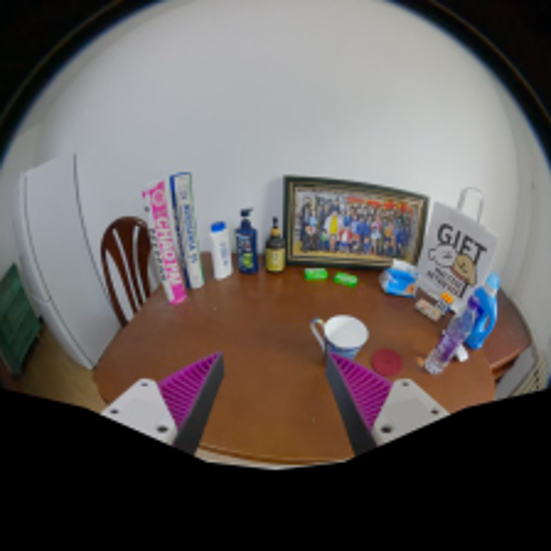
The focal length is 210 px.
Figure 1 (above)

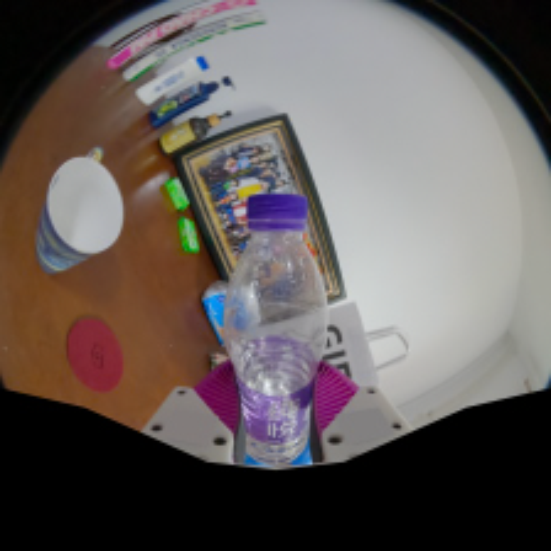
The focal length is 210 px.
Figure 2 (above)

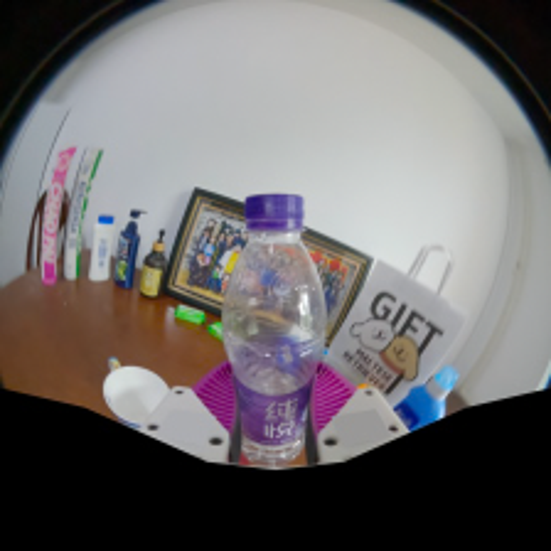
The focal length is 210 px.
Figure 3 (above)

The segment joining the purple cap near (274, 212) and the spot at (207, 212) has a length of 57.9 cm.
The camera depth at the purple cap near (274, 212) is 9.1 cm.
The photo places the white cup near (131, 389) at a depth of 19.2 cm.
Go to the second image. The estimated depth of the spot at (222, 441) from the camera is 6.3 cm.
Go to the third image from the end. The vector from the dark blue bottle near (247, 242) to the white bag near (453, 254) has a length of 74.5 cm.
